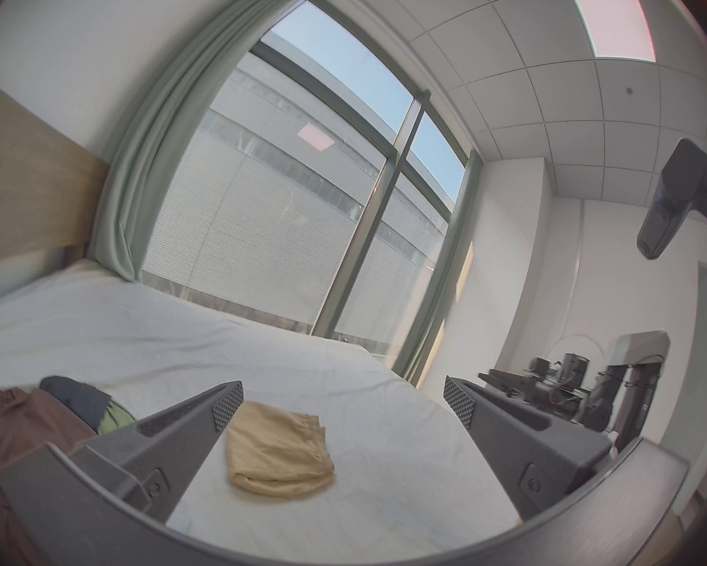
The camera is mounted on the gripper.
### distance from camera to the spot at pixel (232, 453)? Answer in m. Answer in JSON.
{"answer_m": 0.317}

### Depth of the spot at pixel (522, 366) from the viewer? Answer in m. Answer in JSON.
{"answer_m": 1.849}

### The spot at pixel (396, 438) vs the spot at pixel (390, 378): is the first one nearer the camera? Answer in JSON.
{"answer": true}

### Let me know the depth of the spot at pixel (280, 107). Answer in m. Answer in JSON.
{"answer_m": 1.129}

### Depth to the spot at pixel (200, 188), please. Answer in m. Answer in JSON.
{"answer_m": 0.981}

### Is the gap between the camera and the spot at pixel (442, 343) smaller than 5 meters? Answer in JSON.
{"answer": true}

